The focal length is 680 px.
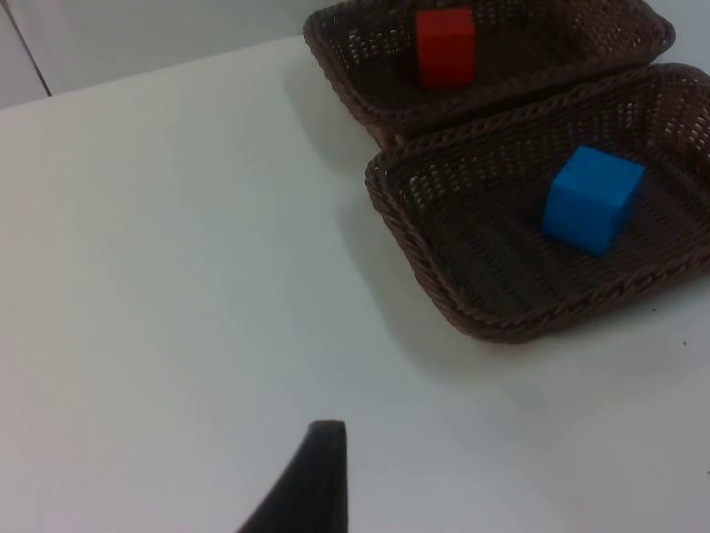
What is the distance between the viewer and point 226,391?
18.16 inches

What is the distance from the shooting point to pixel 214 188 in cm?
59.5

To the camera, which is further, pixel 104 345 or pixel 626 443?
pixel 104 345

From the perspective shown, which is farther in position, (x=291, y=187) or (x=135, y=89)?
(x=135, y=89)

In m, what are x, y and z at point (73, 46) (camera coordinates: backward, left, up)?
(-0.670, 0.279, 0.228)

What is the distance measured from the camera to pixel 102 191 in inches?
23.69

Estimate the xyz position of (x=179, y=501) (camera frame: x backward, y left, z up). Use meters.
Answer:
(-0.414, 0.109, -0.134)

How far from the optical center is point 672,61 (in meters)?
0.668

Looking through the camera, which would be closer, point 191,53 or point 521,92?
point 521,92

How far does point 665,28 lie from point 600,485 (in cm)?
39.7

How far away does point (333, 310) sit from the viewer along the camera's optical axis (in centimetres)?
50.0

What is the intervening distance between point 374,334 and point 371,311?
0.068 feet

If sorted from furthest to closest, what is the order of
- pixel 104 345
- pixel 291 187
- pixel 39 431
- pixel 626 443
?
pixel 291 187, pixel 104 345, pixel 39 431, pixel 626 443

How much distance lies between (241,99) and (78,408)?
34.9 centimetres

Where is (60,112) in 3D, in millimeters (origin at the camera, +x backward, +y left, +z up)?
(-683, 297, 166)

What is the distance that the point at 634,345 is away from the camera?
46.3 cm

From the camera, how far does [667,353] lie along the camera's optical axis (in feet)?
1.501

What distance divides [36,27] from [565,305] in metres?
0.550

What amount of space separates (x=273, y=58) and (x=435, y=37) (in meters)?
0.201

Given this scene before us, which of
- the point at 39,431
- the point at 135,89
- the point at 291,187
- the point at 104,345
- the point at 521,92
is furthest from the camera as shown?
the point at 135,89

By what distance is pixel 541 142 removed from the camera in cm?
54.6

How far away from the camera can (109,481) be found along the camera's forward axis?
1.397ft

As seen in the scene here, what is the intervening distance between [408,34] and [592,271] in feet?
1.032
